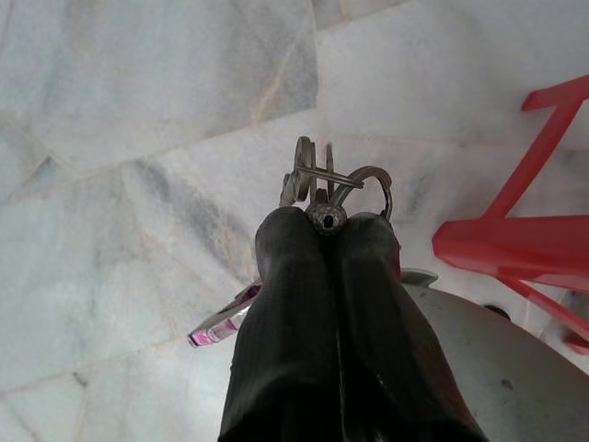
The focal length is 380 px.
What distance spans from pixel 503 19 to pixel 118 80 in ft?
2.202

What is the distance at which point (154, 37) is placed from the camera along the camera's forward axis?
63.9 centimetres

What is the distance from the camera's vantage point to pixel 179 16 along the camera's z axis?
2.090 feet

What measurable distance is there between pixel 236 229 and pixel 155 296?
18.3 cm

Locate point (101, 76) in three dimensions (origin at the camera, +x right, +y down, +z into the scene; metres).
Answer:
(-0.339, -0.248, 0.643)

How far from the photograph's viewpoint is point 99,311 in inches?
25.41

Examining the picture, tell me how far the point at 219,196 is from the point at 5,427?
55.8 centimetres

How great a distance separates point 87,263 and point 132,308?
0.112 metres

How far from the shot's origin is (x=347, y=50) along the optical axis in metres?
0.630

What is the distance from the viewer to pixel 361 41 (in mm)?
630

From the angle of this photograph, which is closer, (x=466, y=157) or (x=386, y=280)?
(x=386, y=280)

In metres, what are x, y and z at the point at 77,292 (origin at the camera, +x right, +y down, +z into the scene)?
(-0.383, 0.128, 0.646)

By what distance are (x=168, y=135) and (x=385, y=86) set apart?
380 mm

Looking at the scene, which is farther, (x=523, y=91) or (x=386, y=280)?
(x=523, y=91)

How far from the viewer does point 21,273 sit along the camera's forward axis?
2.130ft

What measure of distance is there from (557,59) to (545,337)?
0.475 meters

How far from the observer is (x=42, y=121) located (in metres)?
0.646

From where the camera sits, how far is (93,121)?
644 millimetres

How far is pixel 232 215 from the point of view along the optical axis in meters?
0.636

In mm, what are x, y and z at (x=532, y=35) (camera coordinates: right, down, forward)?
(403, -313, 626)

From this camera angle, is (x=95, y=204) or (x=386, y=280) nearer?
(x=386, y=280)
